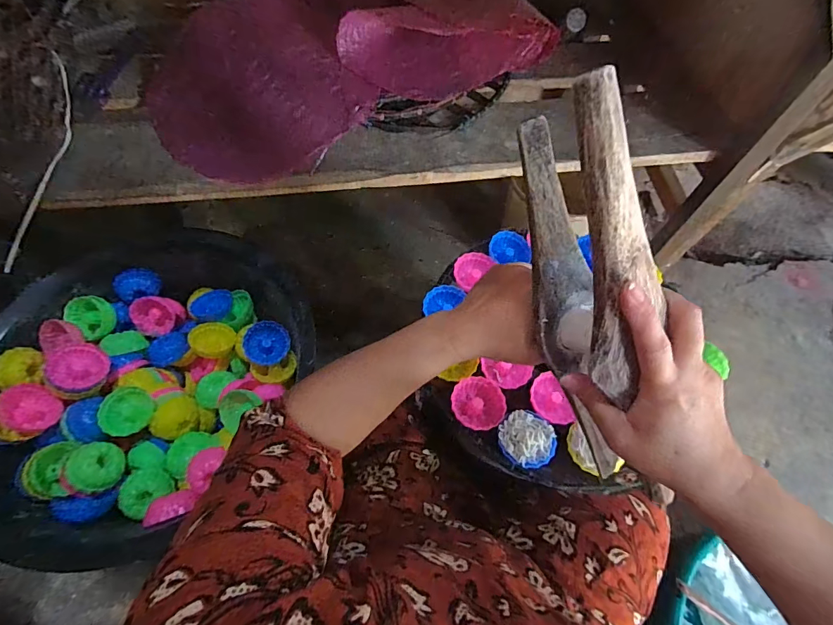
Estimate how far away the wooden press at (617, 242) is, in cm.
27.0
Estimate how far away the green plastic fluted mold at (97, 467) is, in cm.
49.7
